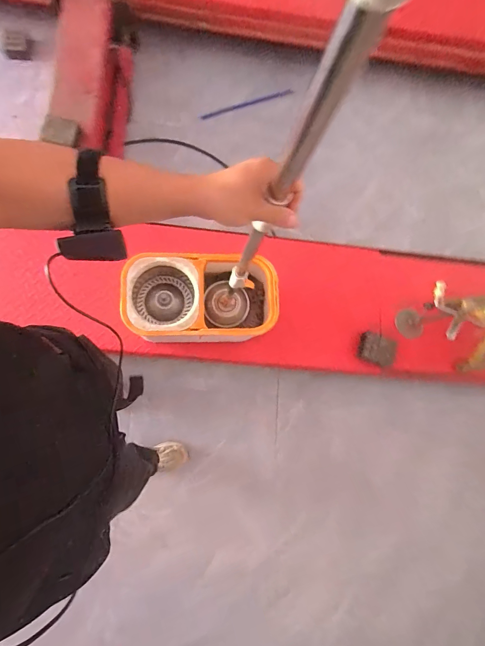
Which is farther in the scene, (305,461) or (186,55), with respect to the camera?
(186,55)

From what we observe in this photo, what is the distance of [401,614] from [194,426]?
99.5 centimetres

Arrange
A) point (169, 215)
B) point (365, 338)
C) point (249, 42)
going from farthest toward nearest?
point (249, 42) → point (365, 338) → point (169, 215)

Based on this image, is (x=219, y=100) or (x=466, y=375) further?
(x=219, y=100)

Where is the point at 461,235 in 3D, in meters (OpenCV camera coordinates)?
(0.947, -0.377, 1.570)

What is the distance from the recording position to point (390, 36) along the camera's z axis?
4.602ft

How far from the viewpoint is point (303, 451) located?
4.119 ft

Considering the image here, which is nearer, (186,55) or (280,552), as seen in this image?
(280,552)

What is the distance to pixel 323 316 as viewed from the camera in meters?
1.257

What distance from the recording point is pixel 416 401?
1.384 m

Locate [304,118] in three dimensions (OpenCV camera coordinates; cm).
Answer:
(4.5, -15.5, 26.2)

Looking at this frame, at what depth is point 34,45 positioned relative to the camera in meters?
1.318

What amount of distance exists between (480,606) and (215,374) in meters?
1.201

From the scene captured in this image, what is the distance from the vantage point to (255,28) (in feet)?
4.813

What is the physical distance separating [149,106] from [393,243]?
1.317 m

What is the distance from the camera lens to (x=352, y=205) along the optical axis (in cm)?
140.8

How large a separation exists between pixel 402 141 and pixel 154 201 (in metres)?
1.593

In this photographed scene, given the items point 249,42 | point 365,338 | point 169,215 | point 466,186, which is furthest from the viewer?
point 466,186

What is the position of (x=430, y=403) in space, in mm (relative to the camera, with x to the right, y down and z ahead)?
(734, 326, 1394)

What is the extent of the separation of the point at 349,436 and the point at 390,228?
0.897 metres

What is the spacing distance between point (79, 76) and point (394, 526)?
75.01 inches

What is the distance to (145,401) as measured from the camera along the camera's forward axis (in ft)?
4.144

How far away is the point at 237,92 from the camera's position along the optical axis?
1.593 meters
